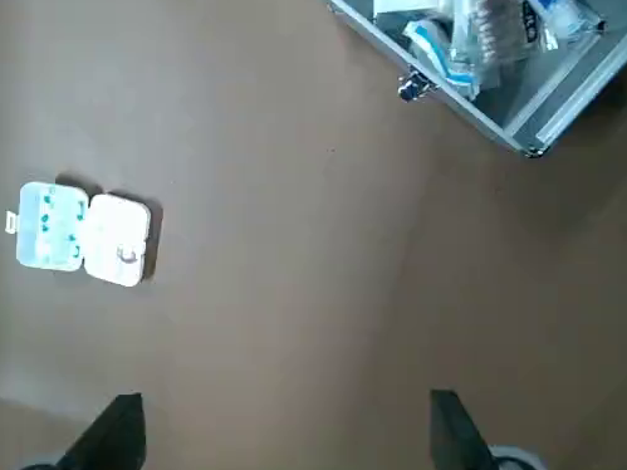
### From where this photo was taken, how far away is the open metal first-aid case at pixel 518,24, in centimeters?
about 47 cm

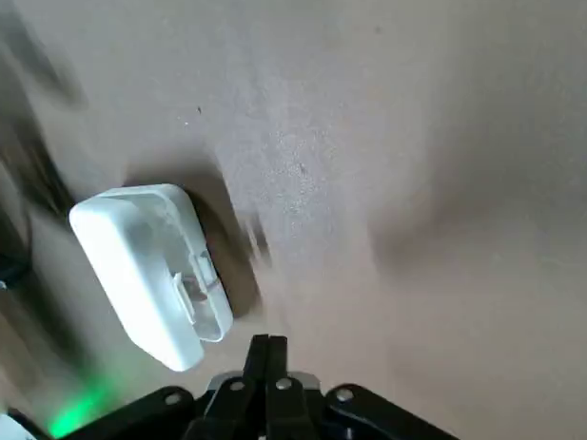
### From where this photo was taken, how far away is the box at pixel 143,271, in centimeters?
about 20 cm

